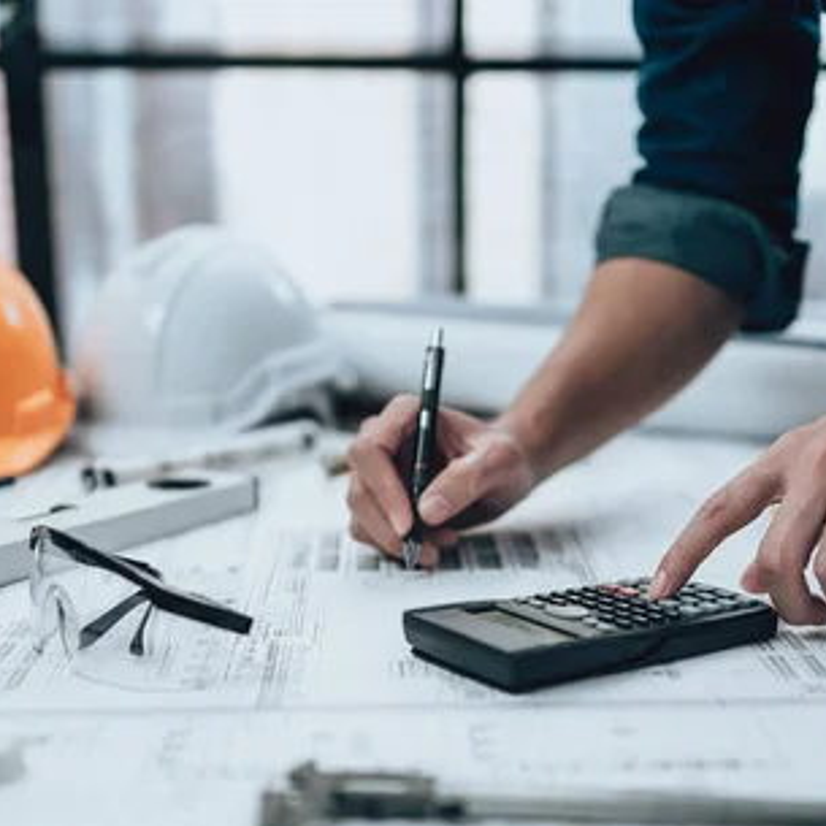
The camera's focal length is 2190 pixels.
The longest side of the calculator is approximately 0.163 meters.
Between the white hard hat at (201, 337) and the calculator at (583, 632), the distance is 0.668 meters.
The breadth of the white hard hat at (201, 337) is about 0.187 meters.
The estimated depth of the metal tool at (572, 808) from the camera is 0.816 meters.
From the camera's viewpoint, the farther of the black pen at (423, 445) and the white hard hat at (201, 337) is the white hard hat.
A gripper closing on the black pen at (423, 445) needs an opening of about 0.012 meters.
